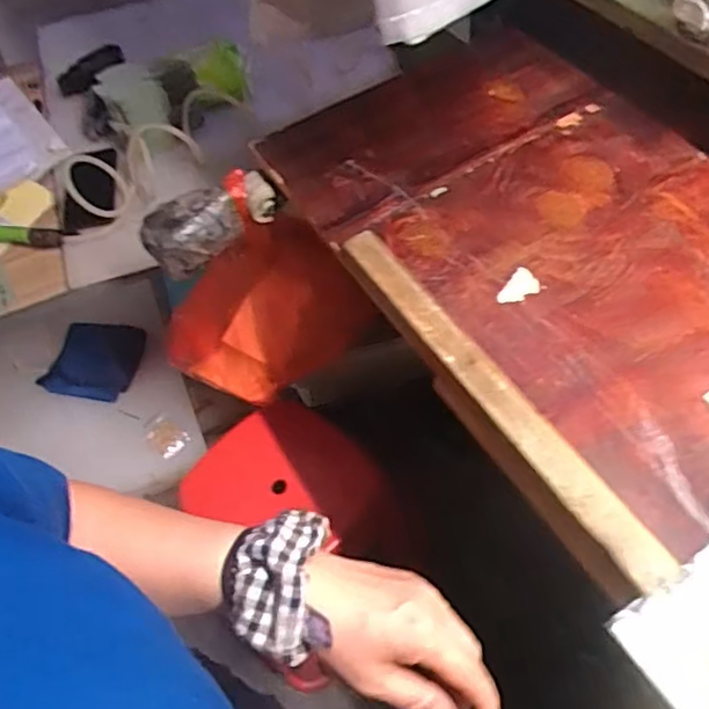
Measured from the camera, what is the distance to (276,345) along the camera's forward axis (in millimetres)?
982

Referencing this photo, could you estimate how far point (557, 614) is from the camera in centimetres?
129.1

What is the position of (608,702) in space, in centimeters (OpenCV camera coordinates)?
(43.3, 59.3, 117.4)

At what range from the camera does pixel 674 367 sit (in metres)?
0.579

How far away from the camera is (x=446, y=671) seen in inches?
15.63

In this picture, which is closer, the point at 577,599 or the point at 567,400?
the point at 567,400

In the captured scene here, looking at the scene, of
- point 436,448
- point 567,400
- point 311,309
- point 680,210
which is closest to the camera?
point 567,400

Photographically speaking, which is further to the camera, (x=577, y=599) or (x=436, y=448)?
(x=436, y=448)

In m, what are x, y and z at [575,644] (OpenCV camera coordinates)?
(0.400, 0.527, 1.251)

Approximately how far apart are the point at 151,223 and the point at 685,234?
0.540 metres

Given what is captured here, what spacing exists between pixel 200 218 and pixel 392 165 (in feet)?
0.698

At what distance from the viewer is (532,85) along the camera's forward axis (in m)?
0.797

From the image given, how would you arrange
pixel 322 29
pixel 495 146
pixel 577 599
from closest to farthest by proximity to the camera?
pixel 495 146, pixel 322 29, pixel 577 599

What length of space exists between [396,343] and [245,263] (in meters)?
0.390

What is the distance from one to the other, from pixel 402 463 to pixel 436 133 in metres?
0.842

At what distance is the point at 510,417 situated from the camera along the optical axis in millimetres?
542

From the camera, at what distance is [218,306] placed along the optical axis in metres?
0.934

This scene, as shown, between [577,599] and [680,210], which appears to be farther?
[577,599]

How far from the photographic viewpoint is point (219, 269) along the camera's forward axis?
2.935 ft

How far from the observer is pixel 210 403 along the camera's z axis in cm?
132.6

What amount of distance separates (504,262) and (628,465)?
22.1 centimetres

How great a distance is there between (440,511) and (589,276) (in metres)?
0.903

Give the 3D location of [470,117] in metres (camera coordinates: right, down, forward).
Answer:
(0.130, -0.265, 0.771)
